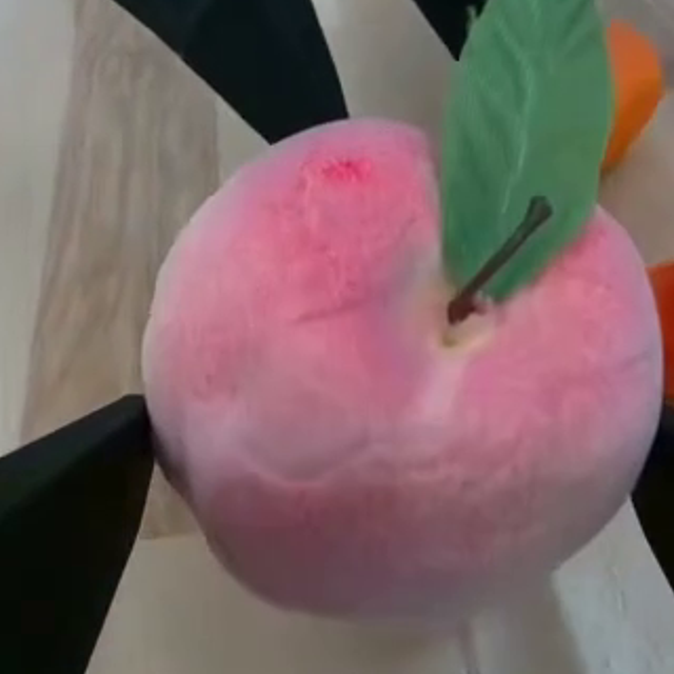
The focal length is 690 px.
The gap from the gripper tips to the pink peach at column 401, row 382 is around 3.5 centimetres.
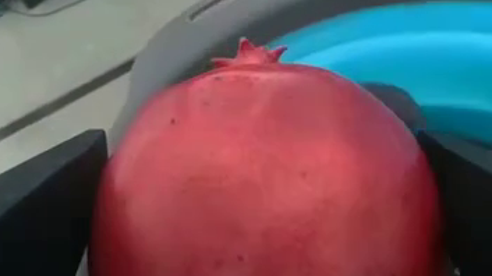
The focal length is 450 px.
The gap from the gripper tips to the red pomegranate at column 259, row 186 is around 3.4 centimetres.
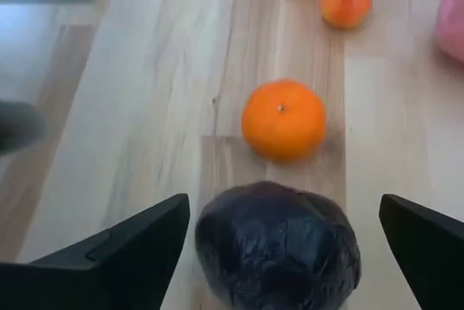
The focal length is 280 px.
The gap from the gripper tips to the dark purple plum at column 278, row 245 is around 2.2 centimetres.
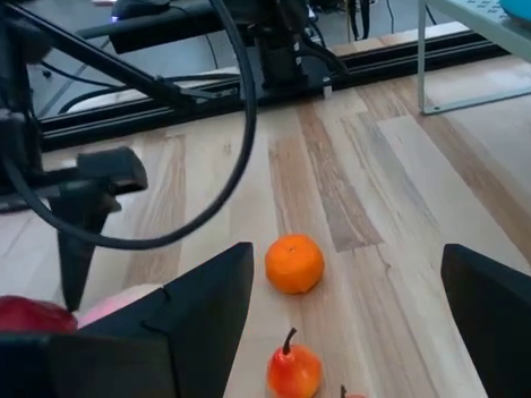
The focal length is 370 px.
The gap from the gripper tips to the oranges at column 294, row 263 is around 15.4 centimetres.
